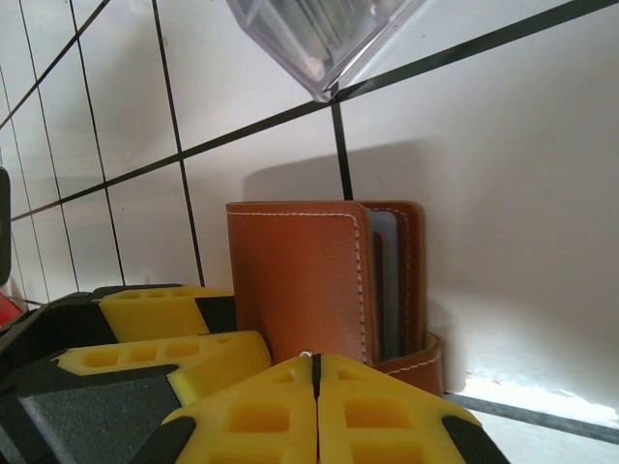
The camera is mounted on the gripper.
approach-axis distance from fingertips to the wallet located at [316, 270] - 0.030 meters
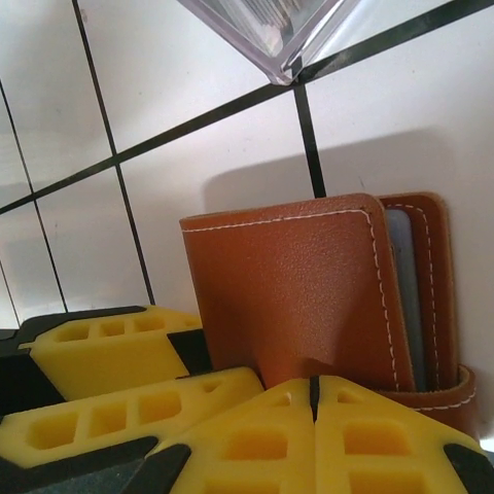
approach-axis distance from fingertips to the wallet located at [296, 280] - 0.015 meters
